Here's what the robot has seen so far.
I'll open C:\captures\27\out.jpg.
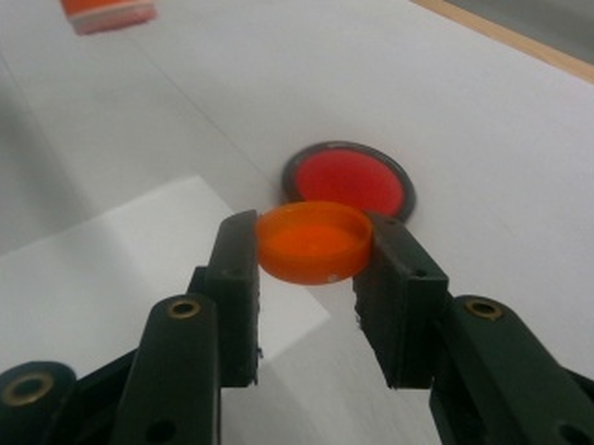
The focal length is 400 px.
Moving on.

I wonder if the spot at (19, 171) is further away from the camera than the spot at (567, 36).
no
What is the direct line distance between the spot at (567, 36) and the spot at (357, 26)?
142.1 centimeters
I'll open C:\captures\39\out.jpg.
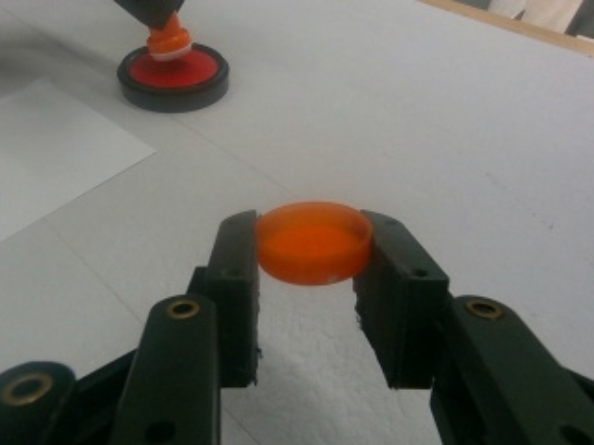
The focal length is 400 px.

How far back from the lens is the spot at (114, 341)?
13.9 centimeters
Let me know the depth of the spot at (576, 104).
28.1 centimeters
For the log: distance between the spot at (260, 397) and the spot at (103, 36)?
29.2 centimeters
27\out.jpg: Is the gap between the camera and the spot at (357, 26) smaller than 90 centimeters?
yes
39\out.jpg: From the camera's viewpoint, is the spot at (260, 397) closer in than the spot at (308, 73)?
yes
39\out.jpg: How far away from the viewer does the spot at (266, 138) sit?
22.7 centimeters
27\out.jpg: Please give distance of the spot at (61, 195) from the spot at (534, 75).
36.2 centimeters
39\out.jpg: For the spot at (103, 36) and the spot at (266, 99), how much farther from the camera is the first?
4.2 centimeters
